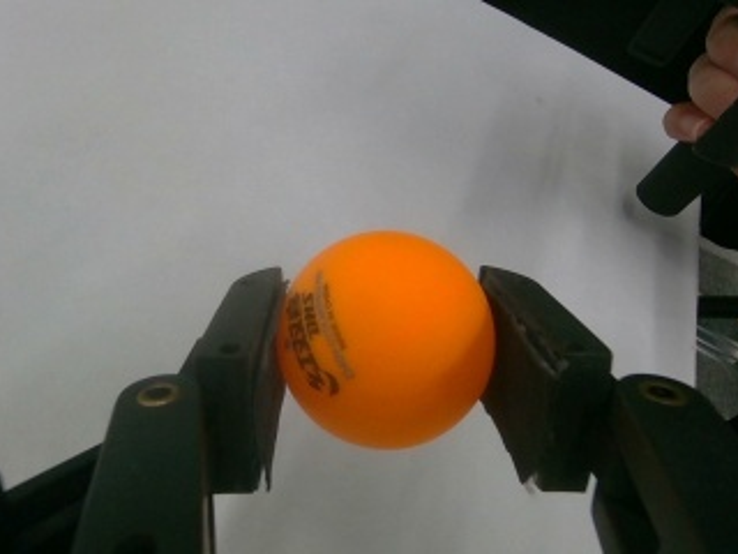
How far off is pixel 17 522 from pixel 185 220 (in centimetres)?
14.0

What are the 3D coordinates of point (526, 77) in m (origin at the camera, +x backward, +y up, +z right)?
(-0.326, 0.127, 0.100)

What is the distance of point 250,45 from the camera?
0.253 meters

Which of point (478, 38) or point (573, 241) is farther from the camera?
point (478, 38)

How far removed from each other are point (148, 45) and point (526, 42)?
250mm

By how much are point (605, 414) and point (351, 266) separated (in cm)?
4.0

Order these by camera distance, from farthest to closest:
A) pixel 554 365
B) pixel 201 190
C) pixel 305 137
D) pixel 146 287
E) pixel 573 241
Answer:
1. pixel 573 241
2. pixel 305 137
3. pixel 201 190
4. pixel 146 287
5. pixel 554 365

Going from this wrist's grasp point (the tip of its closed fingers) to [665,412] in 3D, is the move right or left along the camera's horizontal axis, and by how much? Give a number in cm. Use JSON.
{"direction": "right", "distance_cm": 3.4}

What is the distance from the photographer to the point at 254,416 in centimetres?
7.1

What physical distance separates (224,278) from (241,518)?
7.9 centimetres

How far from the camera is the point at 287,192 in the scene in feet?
0.684

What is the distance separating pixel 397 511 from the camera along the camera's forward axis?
155 millimetres

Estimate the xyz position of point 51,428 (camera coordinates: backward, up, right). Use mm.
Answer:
(-133, -42, -89)

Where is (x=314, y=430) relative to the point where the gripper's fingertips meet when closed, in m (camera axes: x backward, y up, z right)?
(-0.045, -0.041, -0.019)

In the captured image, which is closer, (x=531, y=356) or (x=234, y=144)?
(x=531, y=356)

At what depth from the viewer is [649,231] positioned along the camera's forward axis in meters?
0.281

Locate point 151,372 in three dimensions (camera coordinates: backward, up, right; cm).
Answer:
(-15.1, -3.0, -6.8)

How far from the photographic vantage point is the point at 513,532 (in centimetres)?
16.4

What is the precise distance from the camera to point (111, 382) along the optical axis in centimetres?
14.5

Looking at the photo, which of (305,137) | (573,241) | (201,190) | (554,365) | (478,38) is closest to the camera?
(554,365)

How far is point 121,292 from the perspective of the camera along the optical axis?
16.1 centimetres

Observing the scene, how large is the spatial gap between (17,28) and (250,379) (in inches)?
9.12

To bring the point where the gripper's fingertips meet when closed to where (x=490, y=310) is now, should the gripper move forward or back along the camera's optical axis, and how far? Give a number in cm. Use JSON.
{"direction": "back", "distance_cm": 3.1}

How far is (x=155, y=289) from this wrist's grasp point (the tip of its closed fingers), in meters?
0.090

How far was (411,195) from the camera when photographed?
0.762ft

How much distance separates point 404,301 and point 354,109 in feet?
0.659

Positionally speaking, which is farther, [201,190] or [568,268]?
[568,268]
